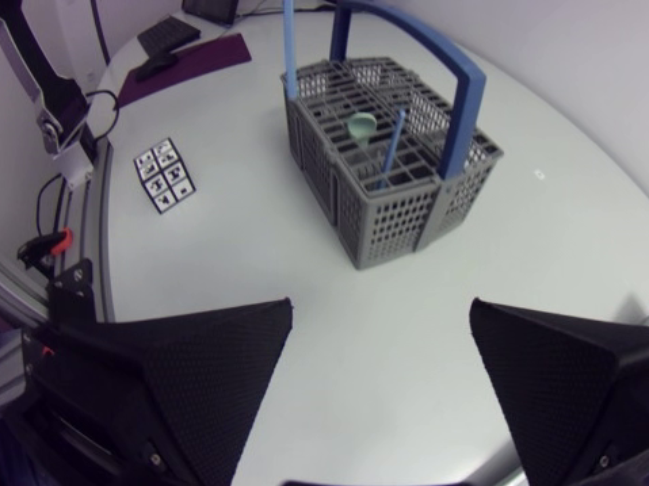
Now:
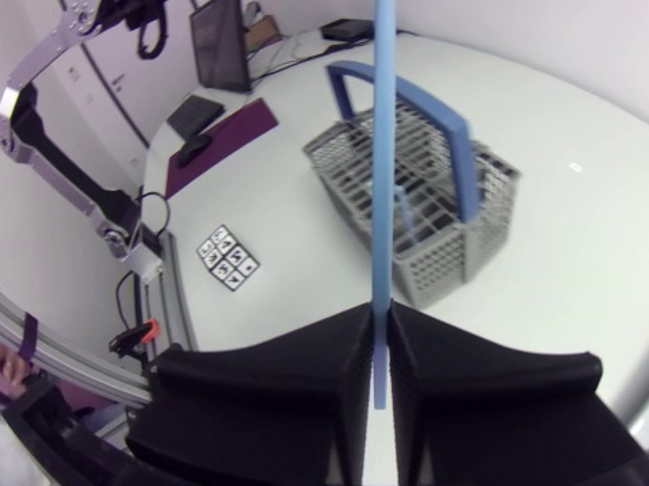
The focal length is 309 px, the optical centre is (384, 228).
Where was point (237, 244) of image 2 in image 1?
[179, 160]
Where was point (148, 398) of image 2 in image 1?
[44, 315]
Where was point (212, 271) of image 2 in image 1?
[144, 184]
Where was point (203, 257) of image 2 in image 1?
[139, 168]
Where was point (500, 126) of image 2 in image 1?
hidden
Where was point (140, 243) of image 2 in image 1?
[76, 142]
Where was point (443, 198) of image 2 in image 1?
[424, 151]
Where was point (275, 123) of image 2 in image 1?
[248, 59]
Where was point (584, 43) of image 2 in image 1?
[574, 72]
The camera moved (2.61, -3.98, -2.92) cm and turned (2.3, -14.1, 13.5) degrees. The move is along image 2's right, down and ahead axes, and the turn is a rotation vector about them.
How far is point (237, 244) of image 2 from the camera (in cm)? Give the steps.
In image 1: (179, 160)
Lens distortion: too large to triangulate
Estimated depth ≈ 38.3 cm
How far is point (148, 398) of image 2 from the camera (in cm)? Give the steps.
In image 1: (44, 315)
Lens distortion: too large to triangulate
Estimated depth ≈ 22.3 cm
